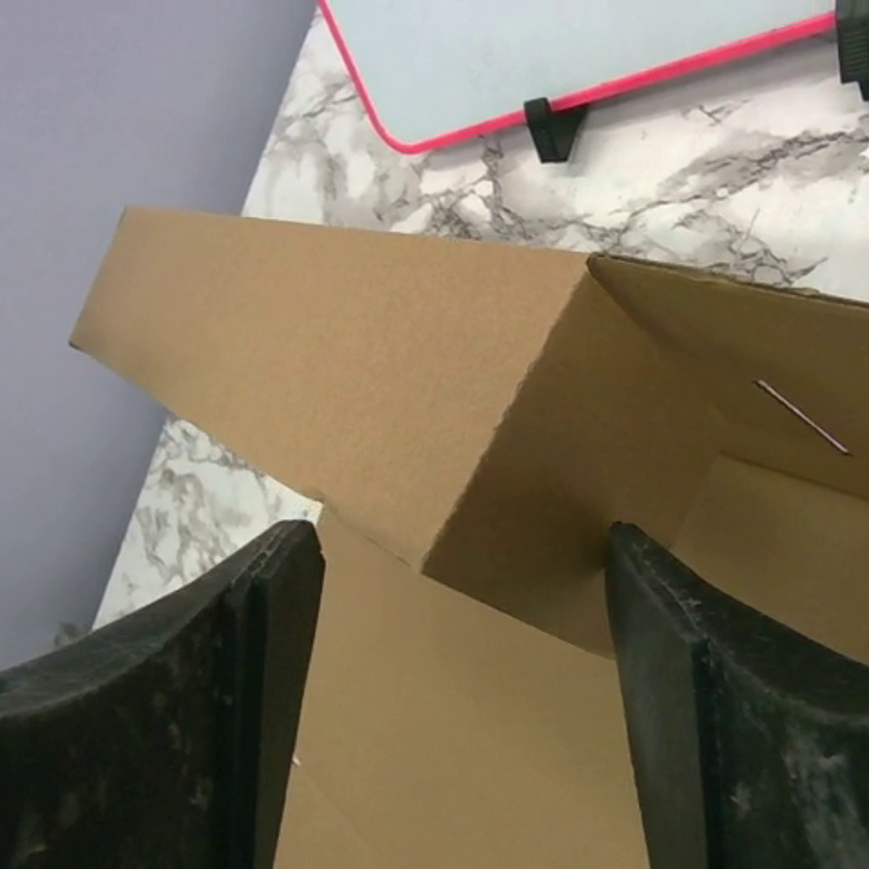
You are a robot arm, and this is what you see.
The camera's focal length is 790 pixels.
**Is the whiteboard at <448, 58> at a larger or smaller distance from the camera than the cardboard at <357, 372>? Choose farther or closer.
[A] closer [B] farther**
B

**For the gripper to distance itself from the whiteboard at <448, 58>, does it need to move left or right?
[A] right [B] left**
A

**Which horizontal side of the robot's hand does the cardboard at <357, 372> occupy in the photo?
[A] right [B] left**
B

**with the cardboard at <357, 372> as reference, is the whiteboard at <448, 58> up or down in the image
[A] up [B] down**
A

